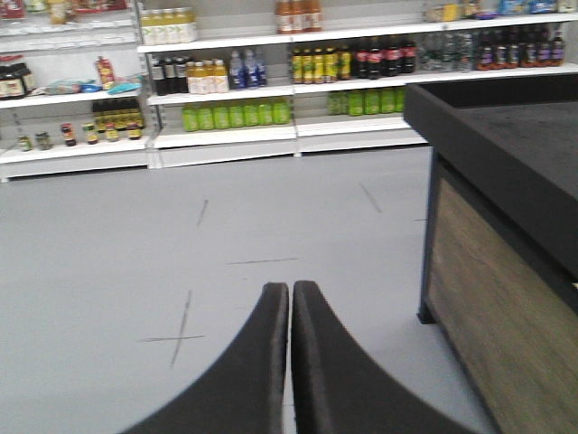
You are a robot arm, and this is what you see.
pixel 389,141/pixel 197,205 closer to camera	Pixel 197,205
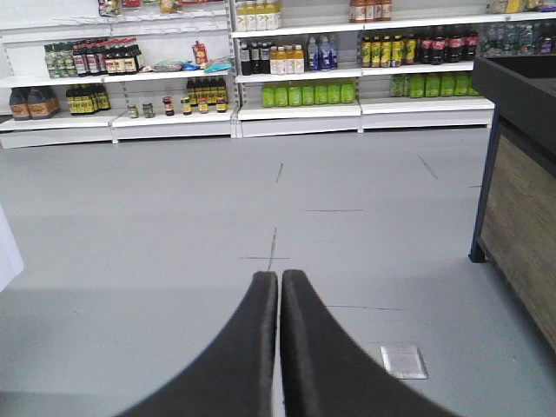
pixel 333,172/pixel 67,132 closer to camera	Pixel 333,172
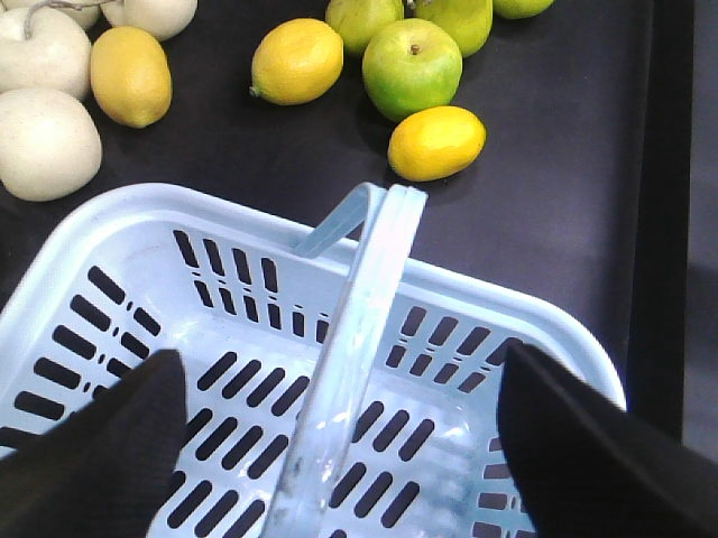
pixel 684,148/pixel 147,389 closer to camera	Pixel 147,389
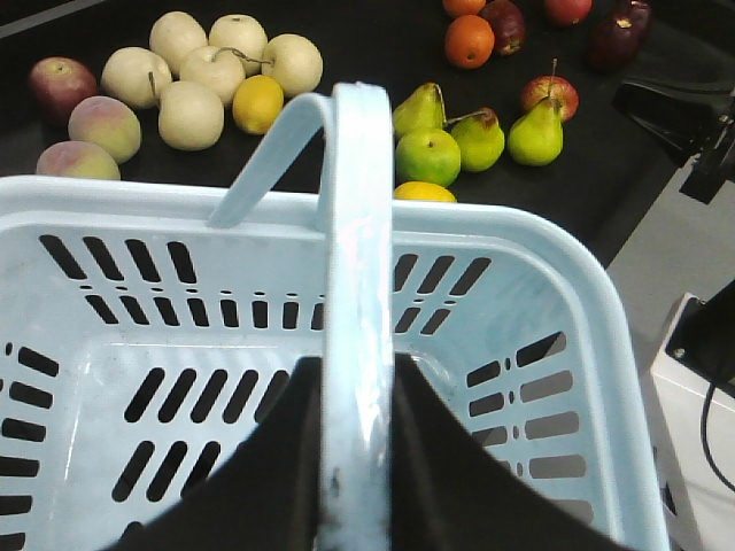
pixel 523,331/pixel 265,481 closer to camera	Pixel 265,481
